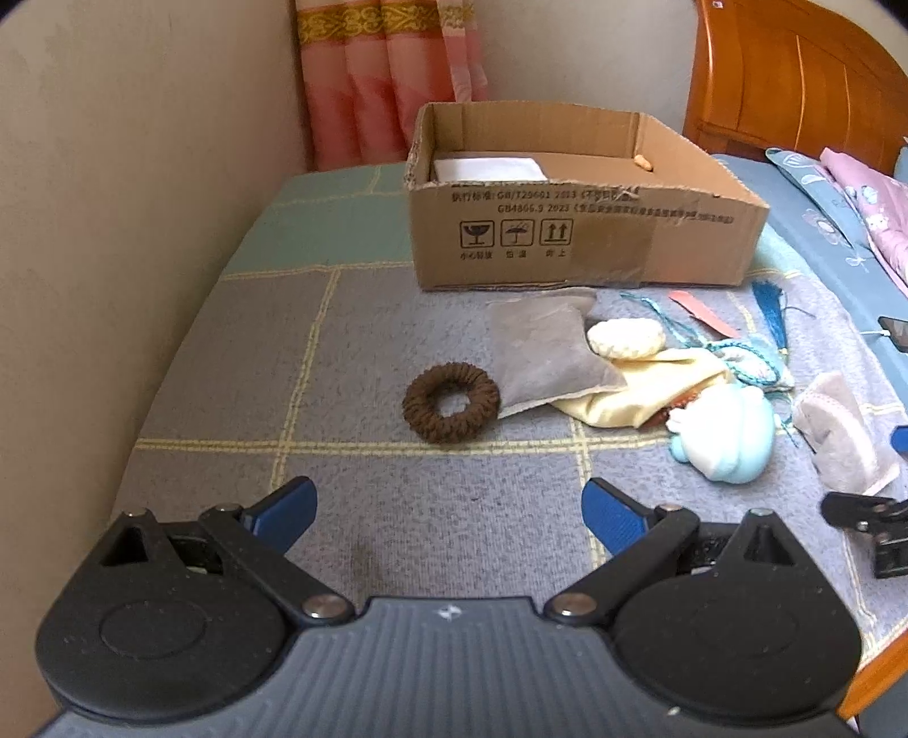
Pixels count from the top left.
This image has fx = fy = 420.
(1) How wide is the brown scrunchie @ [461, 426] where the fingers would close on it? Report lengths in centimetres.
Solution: 4.6 centimetres
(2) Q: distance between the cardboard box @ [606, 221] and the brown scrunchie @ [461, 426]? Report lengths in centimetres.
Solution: 15.5 centimetres
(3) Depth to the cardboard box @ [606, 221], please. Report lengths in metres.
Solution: 0.233 metres
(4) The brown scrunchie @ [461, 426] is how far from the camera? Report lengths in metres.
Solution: 0.193 metres
